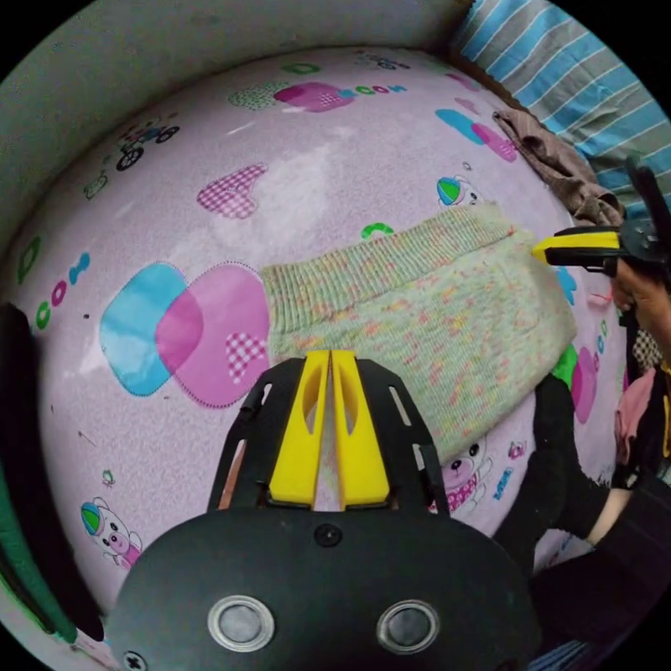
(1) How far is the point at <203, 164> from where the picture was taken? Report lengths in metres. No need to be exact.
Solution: 0.23 metres
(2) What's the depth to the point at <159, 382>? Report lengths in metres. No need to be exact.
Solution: 0.18 metres
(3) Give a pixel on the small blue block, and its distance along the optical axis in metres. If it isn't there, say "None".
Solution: None
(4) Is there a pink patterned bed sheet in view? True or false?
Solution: true
